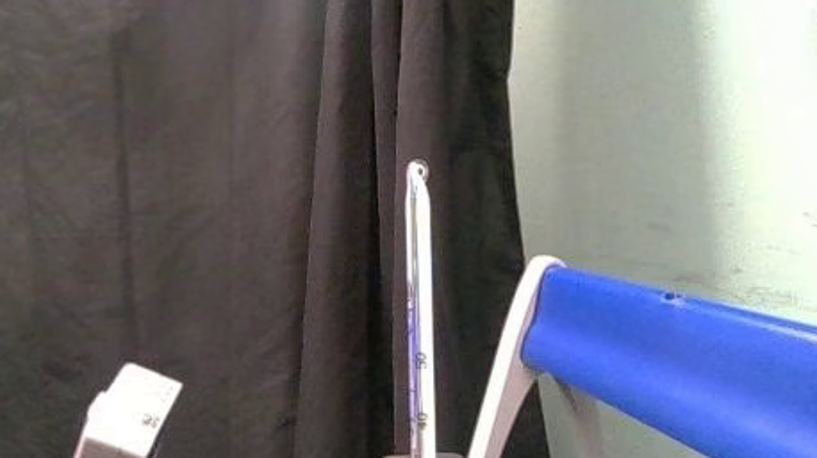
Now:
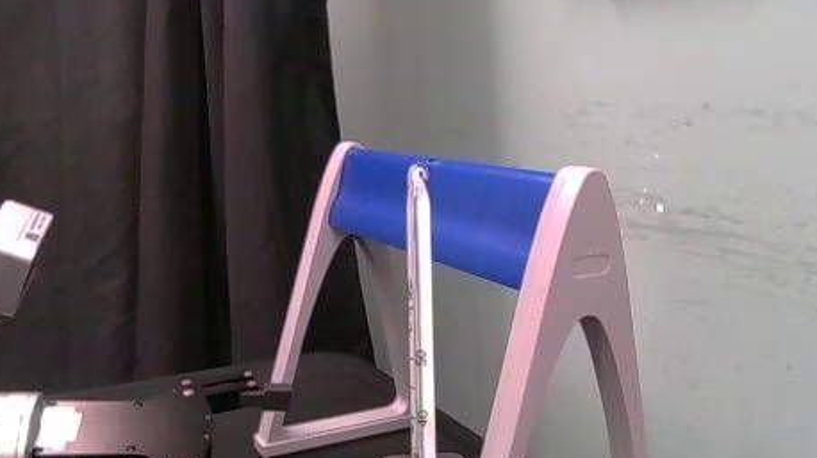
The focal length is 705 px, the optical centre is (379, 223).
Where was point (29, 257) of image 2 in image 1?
[142, 453]
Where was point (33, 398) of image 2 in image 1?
out of view
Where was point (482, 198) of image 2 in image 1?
[761, 368]
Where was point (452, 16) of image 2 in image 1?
[652, 95]
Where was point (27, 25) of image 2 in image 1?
[207, 115]
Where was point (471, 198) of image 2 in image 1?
[741, 364]
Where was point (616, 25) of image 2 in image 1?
out of view
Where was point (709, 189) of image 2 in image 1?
out of view
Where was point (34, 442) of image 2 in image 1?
out of view
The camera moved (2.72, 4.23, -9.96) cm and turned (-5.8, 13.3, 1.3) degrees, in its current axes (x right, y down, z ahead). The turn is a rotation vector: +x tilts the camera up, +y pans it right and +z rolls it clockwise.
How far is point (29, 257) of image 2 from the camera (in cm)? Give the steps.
In image 1: (142, 453)
Lens distortion: small
With the camera's turn undone = (142, 453) rotated by (5.8, -13.3, -1.3) degrees = (-44, 405)
Parallax in y = 405 - 257 = 148 px
Pixels from centre = 405 - 223 = 182 px
Depth = (focal length · move down - pixels from centre · move ahead) / parallax = (705 · 4.23 - 182 · (-9.96)) / 148 = (2982.15 - (-1812.72)) / 148 = 4794.87 / 148 = 32.4 cm
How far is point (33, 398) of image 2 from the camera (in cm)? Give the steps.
In image 1: out of view, so can't triangulate
Depth ≈ 40.2 cm
